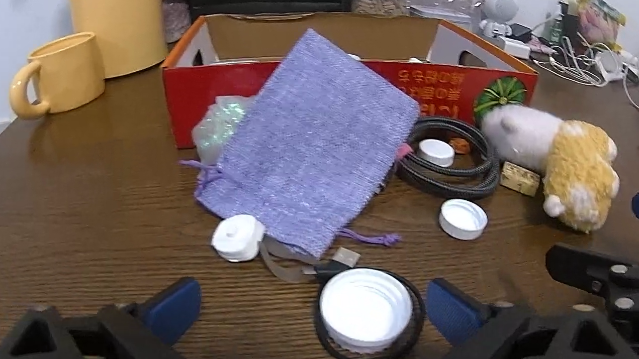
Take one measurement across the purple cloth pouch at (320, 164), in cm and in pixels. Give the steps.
Physical span ≈ 9.8 cm
Endpoints: (249, 102), (367, 204)
Apparent span = √((367 − 249)² + (204 − 102)²) = 156 px
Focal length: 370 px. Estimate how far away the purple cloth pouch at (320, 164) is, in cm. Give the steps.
Distance from the camera = focal length × physical span ÷ apparent span = 370 × 9.8 ÷ 156 = 23.2 cm
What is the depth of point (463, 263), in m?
0.203
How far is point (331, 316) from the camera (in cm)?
16.0
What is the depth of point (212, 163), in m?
0.235
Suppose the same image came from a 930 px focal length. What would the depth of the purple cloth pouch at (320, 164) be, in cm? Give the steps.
Distance from the camera = focal length × physical span ÷ apparent span = 930 × 9.8 ÷ 156 = 58.4 cm
